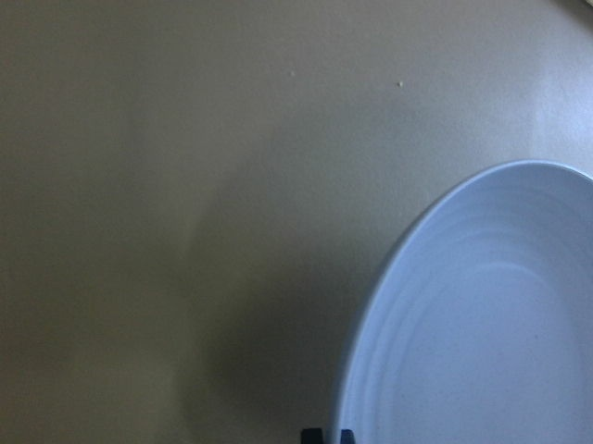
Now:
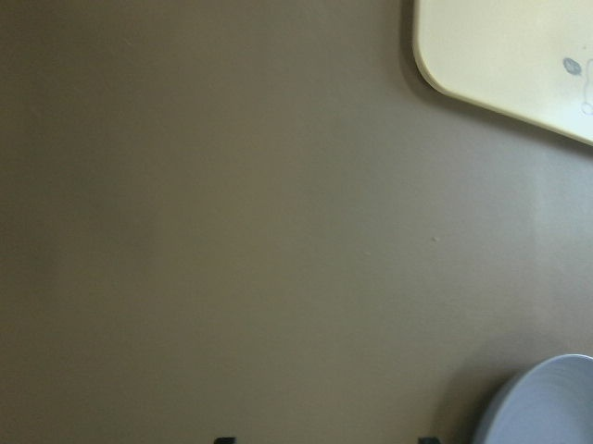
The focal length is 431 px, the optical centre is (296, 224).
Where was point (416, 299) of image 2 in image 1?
[371, 172]
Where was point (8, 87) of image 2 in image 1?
out of view
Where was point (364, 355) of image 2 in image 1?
[285, 236]
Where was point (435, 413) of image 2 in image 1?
hidden
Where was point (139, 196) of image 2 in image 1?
out of view
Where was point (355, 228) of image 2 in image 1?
[290, 45]
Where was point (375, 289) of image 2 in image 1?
[312, 143]
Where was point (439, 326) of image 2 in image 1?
[400, 217]
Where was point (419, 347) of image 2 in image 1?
[368, 241]
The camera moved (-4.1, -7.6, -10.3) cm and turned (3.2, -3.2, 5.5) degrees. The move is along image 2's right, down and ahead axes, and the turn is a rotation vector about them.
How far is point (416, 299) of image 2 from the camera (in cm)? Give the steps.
In image 1: (371, 172)
Lens distortion: small
With the camera's turn undone = (371, 172) rotated by (-3.2, 3.2, -5.5) degrees = (391, 188)
Shift in y = 188 - 299 = -111 px
Pixels from centre = 188 - 224 = -36 px
Depth = (focal length * move down - pixels from centre * move ahead) / shift = (431 * (-7.6) - (-36) * (-10.3)) / (-111) = (-3275.6 - 370.8) / (-111) = -3646.4 / (-111) = 32.9 cm
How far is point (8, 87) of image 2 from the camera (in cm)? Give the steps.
In image 1: out of view, so can't triangulate
Depth by eye ~ 22.9 cm
